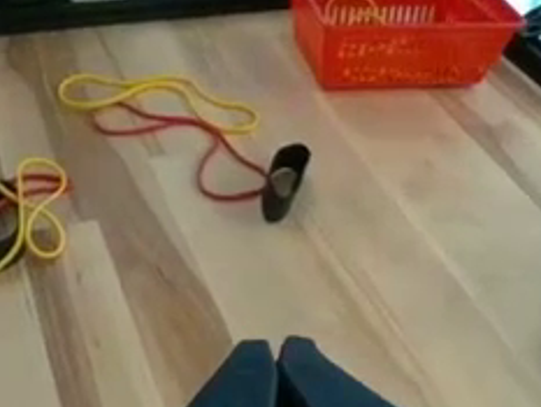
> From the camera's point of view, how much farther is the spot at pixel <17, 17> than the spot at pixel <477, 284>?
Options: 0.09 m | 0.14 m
0.14 m
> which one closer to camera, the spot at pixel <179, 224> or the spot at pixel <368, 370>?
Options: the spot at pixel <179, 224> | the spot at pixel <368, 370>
the spot at pixel <368, 370>
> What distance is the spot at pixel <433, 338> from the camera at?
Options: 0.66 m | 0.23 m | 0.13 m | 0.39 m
0.39 m
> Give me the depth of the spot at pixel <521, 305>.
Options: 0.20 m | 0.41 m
0.41 m
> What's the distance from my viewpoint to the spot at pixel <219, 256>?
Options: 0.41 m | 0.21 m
0.41 m
